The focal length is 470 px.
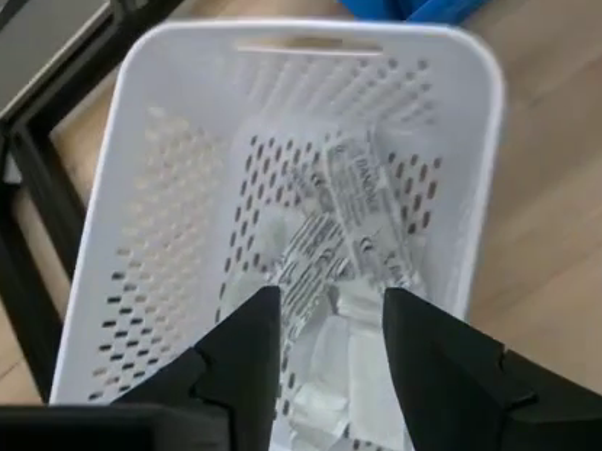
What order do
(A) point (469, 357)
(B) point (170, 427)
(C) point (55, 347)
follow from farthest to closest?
(C) point (55, 347) > (A) point (469, 357) > (B) point (170, 427)

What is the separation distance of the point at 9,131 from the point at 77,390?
8.01 inches

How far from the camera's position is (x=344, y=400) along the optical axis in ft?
0.734

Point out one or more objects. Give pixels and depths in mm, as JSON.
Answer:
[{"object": "white basket", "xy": [139, 186], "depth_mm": 211}]

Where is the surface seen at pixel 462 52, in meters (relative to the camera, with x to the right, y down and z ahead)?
(0.051, -0.055, 0.151)

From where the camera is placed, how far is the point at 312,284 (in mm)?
222

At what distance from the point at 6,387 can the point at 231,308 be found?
192 mm

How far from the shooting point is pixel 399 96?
0.198 metres

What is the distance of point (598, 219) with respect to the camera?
206mm

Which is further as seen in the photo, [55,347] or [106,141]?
[55,347]

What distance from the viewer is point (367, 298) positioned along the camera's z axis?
0.218 metres

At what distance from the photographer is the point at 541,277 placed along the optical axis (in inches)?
8.30

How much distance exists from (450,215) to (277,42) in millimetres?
114

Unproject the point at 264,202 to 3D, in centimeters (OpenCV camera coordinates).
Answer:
(-2.0, -1.3, 25.6)

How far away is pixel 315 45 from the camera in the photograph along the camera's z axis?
190 millimetres

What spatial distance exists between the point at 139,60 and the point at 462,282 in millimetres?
151

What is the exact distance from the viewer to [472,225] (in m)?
0.140

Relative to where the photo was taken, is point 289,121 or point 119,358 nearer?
point 119,358
